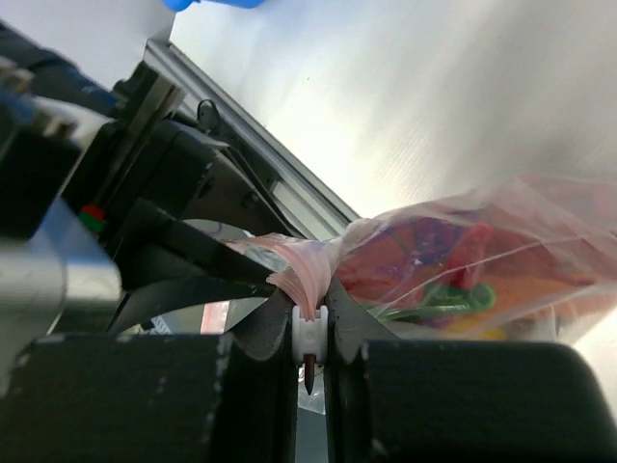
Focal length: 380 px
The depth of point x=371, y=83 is 44.1 cm.
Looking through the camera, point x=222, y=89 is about 60.5 cm away.
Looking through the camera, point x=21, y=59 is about 12.6 cm away.
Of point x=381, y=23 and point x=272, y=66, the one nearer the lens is point x=381, y=23.
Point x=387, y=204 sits 45.4 cm from the camera.
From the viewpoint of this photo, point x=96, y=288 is 6.0 cm away.
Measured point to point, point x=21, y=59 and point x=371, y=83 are 37.7 cm apart.
